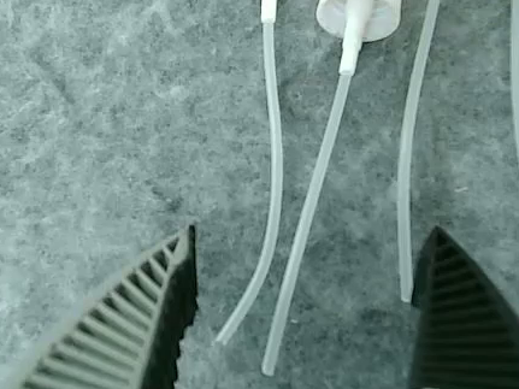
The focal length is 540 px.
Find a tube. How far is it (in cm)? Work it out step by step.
Position in the image: (332, 128)
Edges: (265, 373), (345, 74)
Apparent span = √((345 - 265)² + (373 - 74)²) = 310 px
True span ≈ 8.1 cm
Distance = focal length × true span / apparent span = 540 × 8.1 / 310 = 14.1 cm
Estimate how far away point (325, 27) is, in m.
0.148
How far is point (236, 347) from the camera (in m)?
0.138
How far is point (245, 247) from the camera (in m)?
0.142
